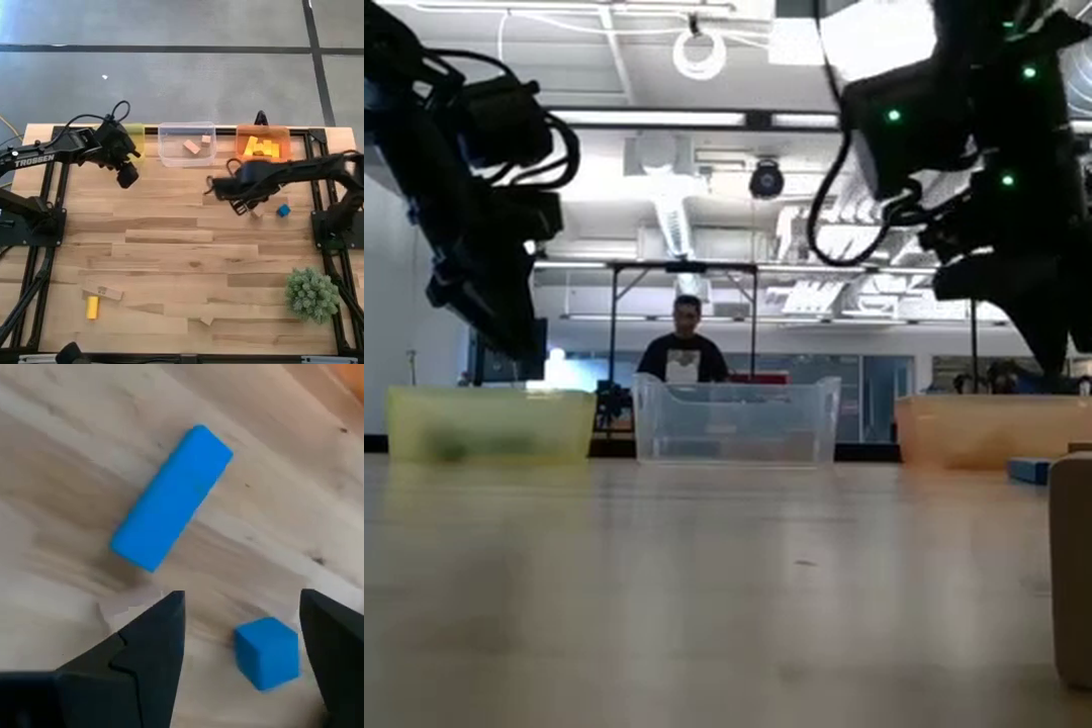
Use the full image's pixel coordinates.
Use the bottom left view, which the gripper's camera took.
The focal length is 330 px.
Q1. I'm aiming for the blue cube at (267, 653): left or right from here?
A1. Right

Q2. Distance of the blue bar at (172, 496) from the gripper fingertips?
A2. 7.8 cm

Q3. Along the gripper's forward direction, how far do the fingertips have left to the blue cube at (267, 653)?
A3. 6.0 cm

